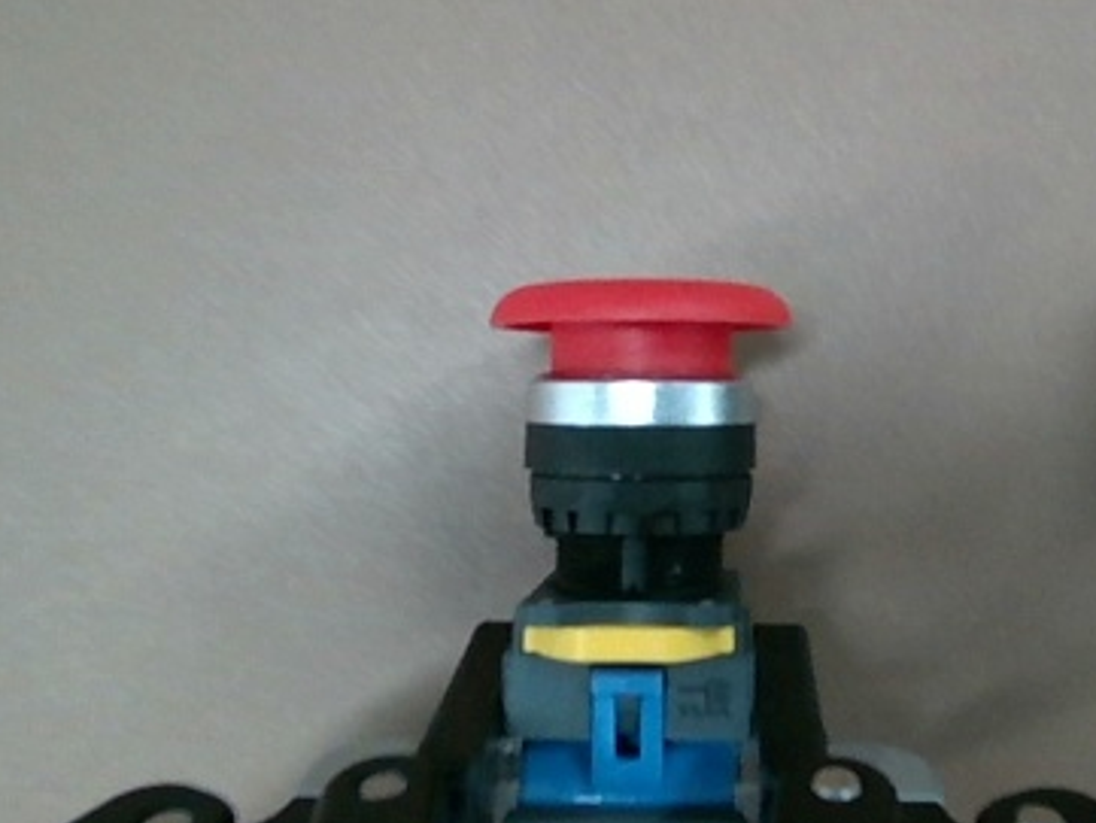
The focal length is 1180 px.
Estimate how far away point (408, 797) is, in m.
0.12
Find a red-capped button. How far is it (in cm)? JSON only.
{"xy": [617, 326], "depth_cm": 14.0}
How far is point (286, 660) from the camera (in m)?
0.17
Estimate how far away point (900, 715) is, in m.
0.17
